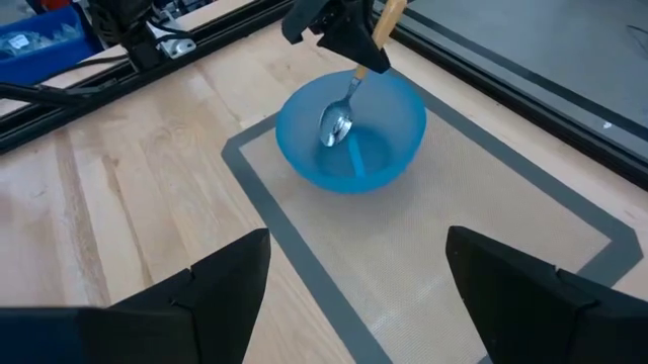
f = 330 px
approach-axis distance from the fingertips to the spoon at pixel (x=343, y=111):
14 inches.
